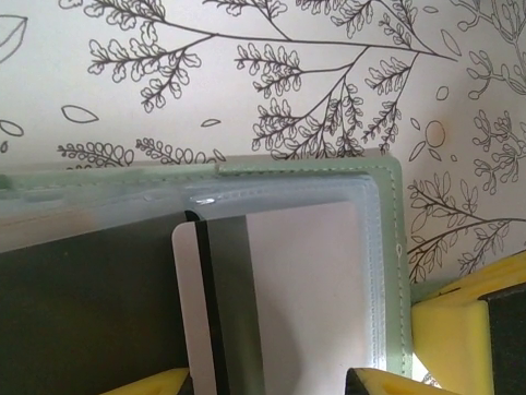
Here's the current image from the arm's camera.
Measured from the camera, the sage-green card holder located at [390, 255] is five inches away.
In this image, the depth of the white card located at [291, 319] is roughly four inches.
